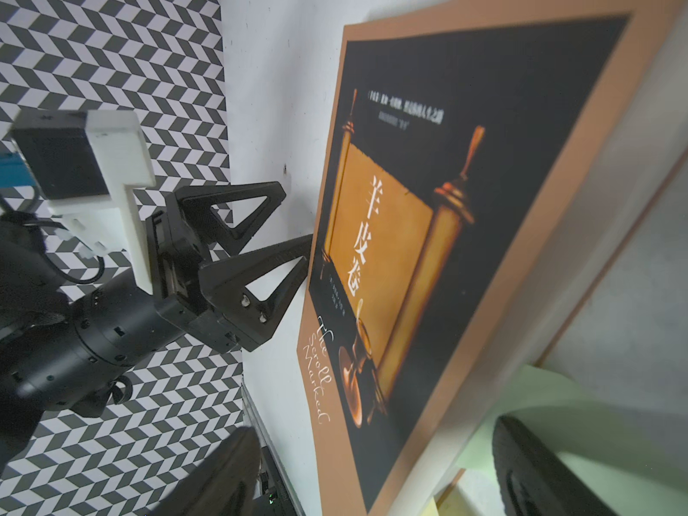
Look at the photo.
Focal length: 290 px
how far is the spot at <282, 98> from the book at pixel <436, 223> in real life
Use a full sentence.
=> Going straight from the book at pixel <436, 223> to the spot at <282, 98> covers 228 mm.
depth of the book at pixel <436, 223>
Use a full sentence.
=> The distance between the lens and the book at pixel <436, 223> is 85 mm.
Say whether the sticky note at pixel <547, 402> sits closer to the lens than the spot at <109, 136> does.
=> yes
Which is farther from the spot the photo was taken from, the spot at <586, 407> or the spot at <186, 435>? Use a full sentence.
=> Comparing the spot at <186, 435> and the spot at <586, 407>, the more distant object is the spot at <186, 435>.
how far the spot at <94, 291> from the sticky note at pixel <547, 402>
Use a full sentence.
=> distance from the spot at <94, 291> to the sticky note at pixel <547, 402> is roughly 248 mm
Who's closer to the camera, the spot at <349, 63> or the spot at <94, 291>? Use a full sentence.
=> When the spot at <349, 63> and the spot at <94, 291> are compared by distance to the camera, the closer is the spot at <349, 63>.
